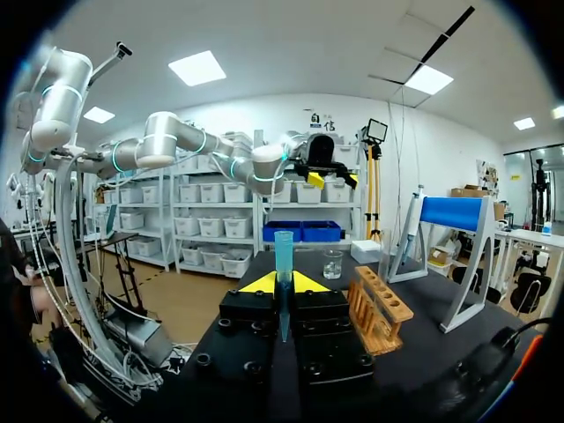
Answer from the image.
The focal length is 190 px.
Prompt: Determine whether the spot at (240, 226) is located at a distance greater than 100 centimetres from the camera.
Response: yep

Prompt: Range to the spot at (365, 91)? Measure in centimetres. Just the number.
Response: 223.5

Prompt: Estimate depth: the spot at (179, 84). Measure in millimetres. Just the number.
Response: 1900

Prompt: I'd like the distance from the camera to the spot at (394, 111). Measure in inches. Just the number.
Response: 94.9

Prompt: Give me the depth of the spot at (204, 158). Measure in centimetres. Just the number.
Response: 207.4

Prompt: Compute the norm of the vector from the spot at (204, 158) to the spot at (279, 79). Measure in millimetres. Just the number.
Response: 1465

